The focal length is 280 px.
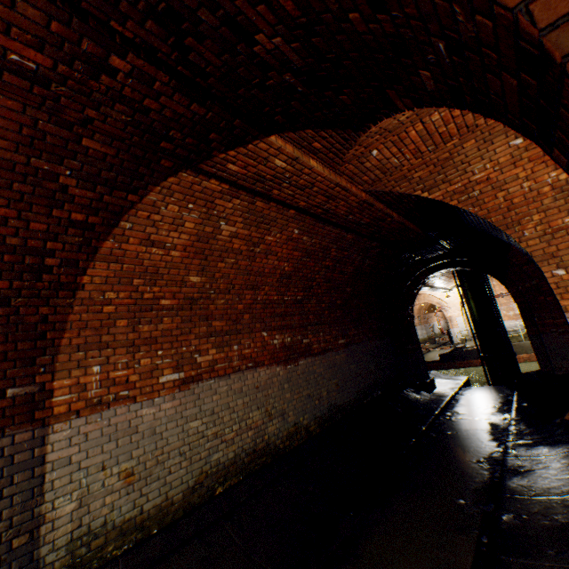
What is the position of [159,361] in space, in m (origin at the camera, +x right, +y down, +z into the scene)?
(-1.80, 1.11, 4.11)

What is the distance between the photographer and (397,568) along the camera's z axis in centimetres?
321

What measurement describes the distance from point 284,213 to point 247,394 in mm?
3255

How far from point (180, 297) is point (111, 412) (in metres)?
1.72

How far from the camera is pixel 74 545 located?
299 centimetres

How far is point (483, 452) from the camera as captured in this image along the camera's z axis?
5488 mm

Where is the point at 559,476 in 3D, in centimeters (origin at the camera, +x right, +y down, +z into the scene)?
(382, 267, 395)

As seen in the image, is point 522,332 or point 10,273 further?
point 522,332

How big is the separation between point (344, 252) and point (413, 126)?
3.82 m

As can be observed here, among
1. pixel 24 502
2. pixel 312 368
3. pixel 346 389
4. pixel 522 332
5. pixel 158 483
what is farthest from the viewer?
pixel 522 332

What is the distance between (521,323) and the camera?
18.2m

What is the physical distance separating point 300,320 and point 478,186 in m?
4.23

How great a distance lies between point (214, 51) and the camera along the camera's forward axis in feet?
6.72

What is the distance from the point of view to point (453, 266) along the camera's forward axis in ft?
31.5

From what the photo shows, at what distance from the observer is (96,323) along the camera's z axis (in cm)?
356

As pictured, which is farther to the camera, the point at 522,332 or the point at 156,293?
the point at 522,332

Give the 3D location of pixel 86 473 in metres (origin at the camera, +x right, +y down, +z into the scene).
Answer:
(-2.23, 2.13, 3.21)

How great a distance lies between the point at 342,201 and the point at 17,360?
463 centimetres

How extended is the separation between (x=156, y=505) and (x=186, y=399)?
1275mm

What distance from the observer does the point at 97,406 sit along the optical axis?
344 centimetres

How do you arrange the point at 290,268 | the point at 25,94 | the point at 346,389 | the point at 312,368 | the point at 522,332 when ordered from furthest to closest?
1. the point at 522,332
2. the point at 346,389
3. the point at 312,368
4. the point at 290,268
5. the point at 25,94

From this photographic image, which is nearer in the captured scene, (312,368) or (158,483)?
(158,483)

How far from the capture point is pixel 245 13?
1.69 m
